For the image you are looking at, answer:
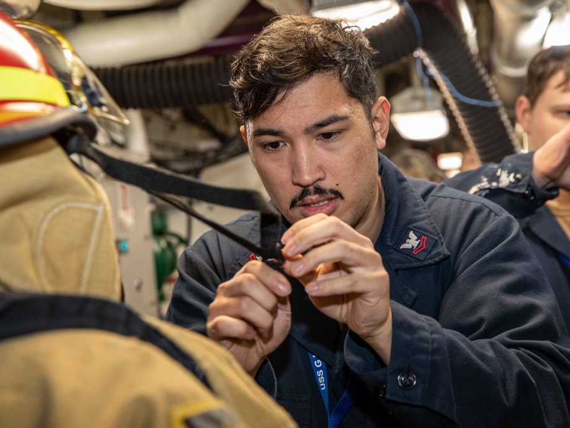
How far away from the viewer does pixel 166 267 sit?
475 centimetres

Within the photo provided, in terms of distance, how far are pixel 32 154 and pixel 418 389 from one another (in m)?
0.85

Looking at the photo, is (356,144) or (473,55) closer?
(356,144)

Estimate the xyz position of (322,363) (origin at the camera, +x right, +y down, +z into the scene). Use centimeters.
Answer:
(10, 40, 153)

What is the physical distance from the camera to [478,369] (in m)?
1.18

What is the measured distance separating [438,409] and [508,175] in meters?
1.25

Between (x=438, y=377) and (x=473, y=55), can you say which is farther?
(x=473, y=55)

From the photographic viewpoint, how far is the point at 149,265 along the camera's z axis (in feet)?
13.5

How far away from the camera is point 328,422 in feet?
4.84

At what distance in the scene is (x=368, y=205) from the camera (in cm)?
158

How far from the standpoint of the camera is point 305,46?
5.09ft

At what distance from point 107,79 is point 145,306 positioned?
5.28ft

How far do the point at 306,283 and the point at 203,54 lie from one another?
3375 millimetres

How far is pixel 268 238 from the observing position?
3.13ft

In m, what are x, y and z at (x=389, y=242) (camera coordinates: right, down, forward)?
(0.29, 0.08, 1.60)

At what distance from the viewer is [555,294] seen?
2.05 m

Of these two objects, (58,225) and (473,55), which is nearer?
(58,225)

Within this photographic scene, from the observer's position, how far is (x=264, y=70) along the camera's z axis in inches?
61.2

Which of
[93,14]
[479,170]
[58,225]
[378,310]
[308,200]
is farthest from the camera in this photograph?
[93,14]

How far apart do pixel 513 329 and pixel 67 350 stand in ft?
3.54

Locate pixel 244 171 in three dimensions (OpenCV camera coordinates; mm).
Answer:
(-428, -452, 6039)

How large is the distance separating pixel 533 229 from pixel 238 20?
9.76ft

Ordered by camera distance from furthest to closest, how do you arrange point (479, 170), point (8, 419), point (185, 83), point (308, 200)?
point (185, 83) → point (479, 170) → point (308, 200) → point (8, 419)
